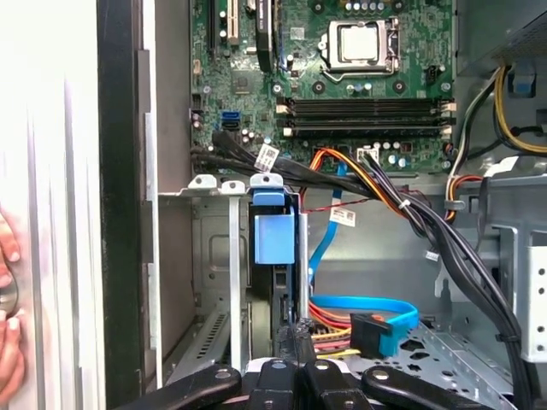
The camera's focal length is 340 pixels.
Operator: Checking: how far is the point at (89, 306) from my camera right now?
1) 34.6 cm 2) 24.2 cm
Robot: 1
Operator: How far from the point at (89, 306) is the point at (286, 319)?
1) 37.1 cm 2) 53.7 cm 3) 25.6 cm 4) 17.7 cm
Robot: 3
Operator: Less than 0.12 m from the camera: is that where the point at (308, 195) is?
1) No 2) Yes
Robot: 1
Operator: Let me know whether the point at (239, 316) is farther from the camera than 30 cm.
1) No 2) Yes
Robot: 1
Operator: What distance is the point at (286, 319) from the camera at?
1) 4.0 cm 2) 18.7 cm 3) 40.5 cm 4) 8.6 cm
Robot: 2
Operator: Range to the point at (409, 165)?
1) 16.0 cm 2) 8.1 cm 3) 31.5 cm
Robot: 3
